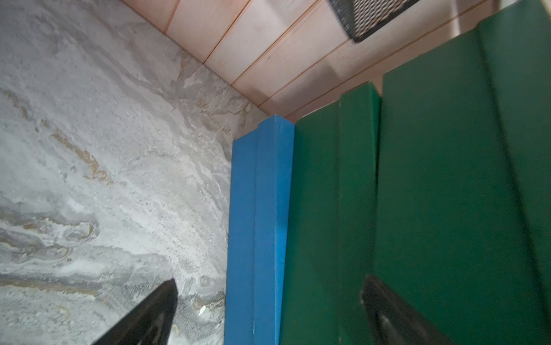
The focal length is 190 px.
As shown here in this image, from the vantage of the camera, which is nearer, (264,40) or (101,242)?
(101,242)

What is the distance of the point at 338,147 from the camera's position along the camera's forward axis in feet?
0.77

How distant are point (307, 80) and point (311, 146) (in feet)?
0.57

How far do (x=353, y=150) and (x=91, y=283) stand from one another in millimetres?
321

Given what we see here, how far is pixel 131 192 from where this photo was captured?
25.0 cm

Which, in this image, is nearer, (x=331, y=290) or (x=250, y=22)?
(x=331, y=290)

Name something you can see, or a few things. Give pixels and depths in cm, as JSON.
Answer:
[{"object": "blue box", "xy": [256, 223], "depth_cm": 27.9}]

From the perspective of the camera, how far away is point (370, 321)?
90mm

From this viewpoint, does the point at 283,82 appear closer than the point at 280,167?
No

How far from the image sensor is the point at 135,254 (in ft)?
0.80

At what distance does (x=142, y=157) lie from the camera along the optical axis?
0.868 ft

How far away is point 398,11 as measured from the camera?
0.13 metres

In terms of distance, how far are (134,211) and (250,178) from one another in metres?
0.16

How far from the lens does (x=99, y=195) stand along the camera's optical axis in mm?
228

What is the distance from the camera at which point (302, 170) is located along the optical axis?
0.27m

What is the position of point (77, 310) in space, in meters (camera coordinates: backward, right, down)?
(-0.202, -0.204, 0.132)

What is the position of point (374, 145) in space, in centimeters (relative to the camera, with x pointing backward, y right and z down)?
(-20.0, 10.7, -3.0)

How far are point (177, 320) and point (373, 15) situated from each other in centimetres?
37.8
